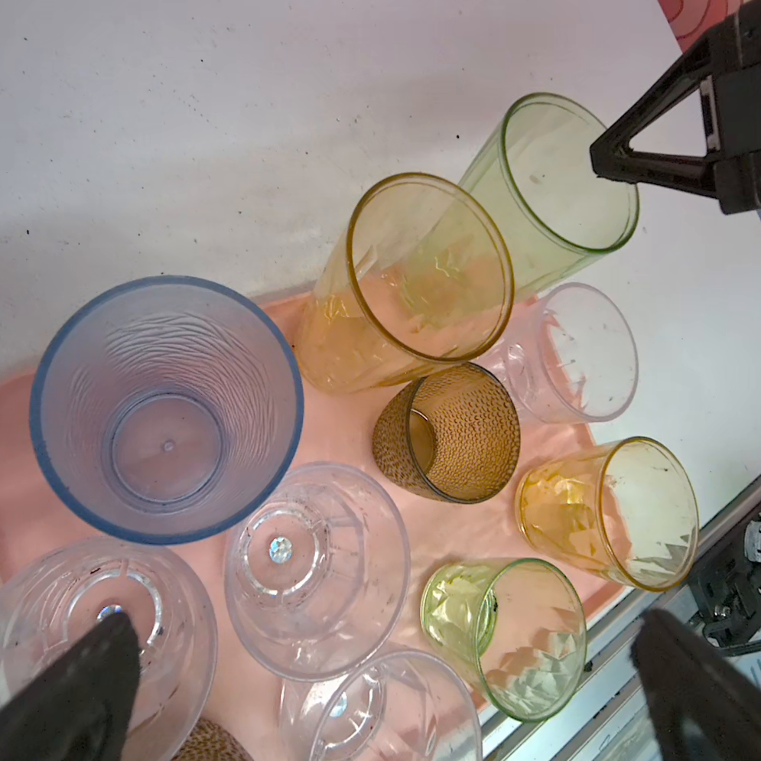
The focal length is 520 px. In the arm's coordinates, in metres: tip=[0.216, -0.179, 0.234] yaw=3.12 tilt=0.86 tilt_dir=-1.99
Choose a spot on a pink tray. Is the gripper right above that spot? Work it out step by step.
Pink tray: at (27, 524)
Going straight down, the gripper lands at: (216, 570)
Gap right in the image ≈ -0.094 m
Gap up in the image ≈ 0.023 m
Image right, in the arm's axes = (cos(yaw), sin(yaw)) = (cos(3.12), sin(3.12)) = (-1.000, 0.022)
Image up, in the arm's axes = (-sin(yaw), cos(yaw)) = (-0.022, -1.000)
Move = gap right * image right + gap up * image up = -0.094 * (-1.000, 0.022) + 0.023 * (-0.022, -1.000) = (0.093, -0.025) m
Goal = tip + move = (0.216, -0.179) + (0.093, -0.025) = (0.309, -0.204) m
Distance to move = sqrt(0.093^2 + (-0.025)^2) = 0.096 m
Lined up (within 0.02 m)? 0.096 >= 0.02, so no
